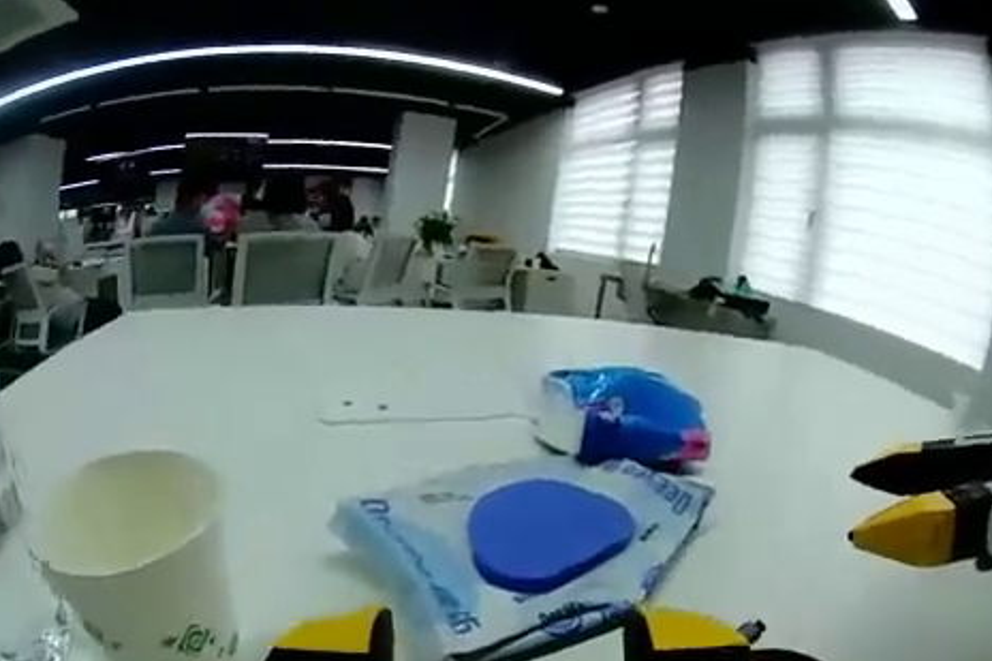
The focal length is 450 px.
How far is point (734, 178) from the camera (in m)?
2.486
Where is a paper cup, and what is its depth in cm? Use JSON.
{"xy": [150, 501], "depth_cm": 12.2}
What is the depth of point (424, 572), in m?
0.192
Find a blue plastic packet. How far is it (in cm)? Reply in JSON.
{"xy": [606, 413], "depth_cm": 35.2}
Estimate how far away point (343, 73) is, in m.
3.787
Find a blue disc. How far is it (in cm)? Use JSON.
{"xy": [539, 533], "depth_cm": 24.4}
